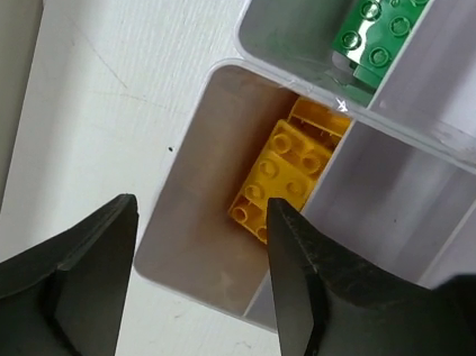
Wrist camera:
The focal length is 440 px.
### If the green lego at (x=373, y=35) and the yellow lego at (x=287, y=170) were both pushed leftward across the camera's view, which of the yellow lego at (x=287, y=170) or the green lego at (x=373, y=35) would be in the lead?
The yellow lego.

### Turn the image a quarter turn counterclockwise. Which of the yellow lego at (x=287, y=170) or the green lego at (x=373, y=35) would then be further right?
The yellow lego.

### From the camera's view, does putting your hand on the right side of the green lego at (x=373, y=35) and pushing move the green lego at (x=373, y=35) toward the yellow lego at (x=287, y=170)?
Yes.

